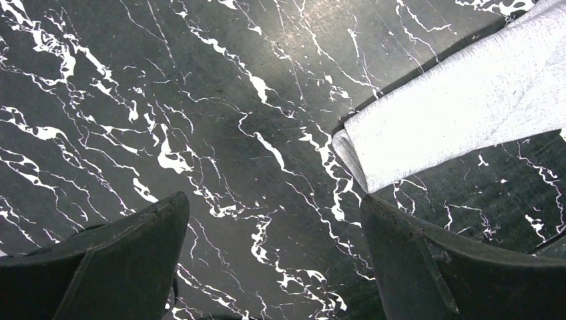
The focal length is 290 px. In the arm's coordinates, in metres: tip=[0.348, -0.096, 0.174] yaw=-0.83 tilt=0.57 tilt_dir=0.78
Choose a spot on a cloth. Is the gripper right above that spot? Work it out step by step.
Cloth: pixel (484, 101)
Spot straight below the gripper: (279, 133)
Gap right in the picture ≈ 0.179 m
Gap up in the picture ≈ 0.038 m
Picture right, in the arm's axes = (cos(yaw), sin(yaw)) = (cos(-0.83), sin(-0.83)) = (0.675, -0.738)
Picture up, in the arm's axes = (-sin(yaw), cos(yaw)) = (0.738, 0.675)
Move = gap right × picture right + gap up × picture up = 0.179 × (0.675, -0.738) + 0.038 × (0.738, 0.675) = (0.149, -0.106) m
Target = tip + move = (0.348, -0.096) + (0.149, -0.106) = (0.497, -0.202) m
Length of the move = √(0.149² + (-0.106)²) = 0.183 m
Lined up (within 0.02 m)? 0.183 ≥ 0.02, so no
